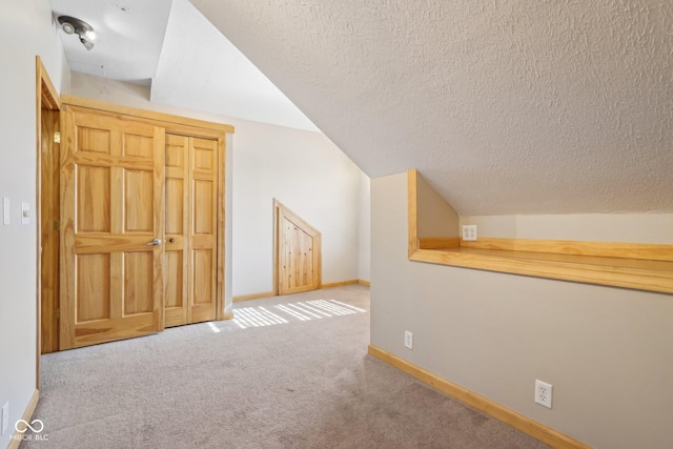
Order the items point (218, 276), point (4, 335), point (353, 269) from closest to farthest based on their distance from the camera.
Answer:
1. point (4, 335)
2. point (218, 276)
3. point (353, 269)

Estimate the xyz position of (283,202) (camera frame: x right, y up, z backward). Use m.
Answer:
(-0.83, 0.34, -4.86)

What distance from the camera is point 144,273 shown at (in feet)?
9.73

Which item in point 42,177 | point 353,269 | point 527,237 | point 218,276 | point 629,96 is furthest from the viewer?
point 353,269

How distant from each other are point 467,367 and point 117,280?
9.67 feet

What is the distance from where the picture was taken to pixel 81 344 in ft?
8.80

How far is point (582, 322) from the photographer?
1400mm

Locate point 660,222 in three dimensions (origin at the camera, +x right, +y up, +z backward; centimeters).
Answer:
(157, 1, -151)

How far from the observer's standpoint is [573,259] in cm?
163

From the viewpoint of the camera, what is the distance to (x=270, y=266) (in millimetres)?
4691

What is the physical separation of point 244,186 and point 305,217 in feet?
3.65

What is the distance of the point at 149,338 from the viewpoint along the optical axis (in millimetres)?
2918

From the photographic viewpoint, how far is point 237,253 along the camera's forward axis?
439 cm

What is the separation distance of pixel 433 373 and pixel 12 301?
231 cm

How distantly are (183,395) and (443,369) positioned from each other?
64.3 inches

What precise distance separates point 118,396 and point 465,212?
2.64 metres

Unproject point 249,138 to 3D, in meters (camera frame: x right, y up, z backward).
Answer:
(-1.25, 1.25, -4.51)

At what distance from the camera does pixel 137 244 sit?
2.91m

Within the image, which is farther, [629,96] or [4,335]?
[4,335]

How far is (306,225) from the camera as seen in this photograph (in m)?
5.08

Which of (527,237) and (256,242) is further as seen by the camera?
(256,242)

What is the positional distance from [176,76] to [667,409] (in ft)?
13.9

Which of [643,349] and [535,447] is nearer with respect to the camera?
[643,349]
